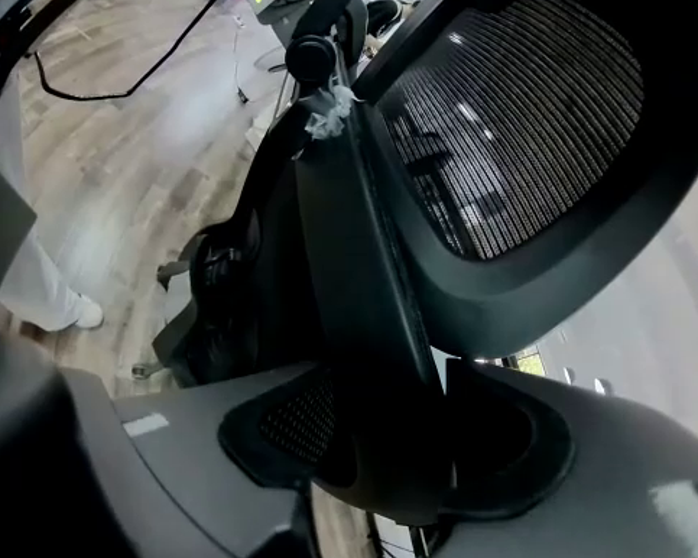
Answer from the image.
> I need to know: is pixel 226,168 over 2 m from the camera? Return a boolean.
False
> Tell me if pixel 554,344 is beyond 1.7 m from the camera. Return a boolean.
True
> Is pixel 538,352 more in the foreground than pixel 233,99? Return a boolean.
False
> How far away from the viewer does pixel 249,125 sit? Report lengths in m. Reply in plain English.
Estimated at 1.44 m.
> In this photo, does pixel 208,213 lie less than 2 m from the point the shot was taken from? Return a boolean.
True
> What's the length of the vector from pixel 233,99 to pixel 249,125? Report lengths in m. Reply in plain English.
About 0.28 m, straight-line.
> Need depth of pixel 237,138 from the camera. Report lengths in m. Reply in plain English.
The camera is 1.32 m from pixel 237,138.
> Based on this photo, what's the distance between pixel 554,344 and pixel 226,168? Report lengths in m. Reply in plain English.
Looks like 6.54 m.
